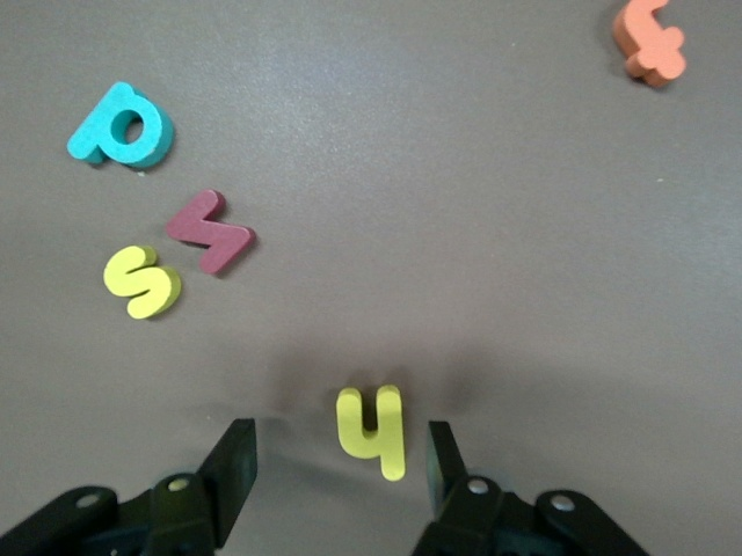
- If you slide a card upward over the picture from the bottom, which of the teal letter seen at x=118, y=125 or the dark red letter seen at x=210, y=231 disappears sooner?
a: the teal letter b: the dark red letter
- b
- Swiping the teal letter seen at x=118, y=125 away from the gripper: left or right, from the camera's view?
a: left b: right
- a
